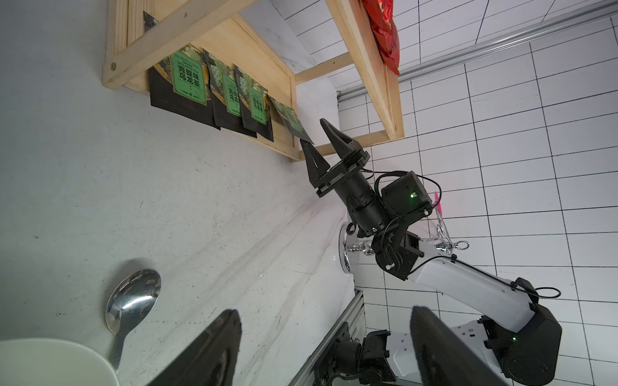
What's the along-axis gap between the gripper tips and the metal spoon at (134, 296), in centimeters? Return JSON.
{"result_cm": 6.5}
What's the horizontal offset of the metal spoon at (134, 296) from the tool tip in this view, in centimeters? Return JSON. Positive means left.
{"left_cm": 15.8}
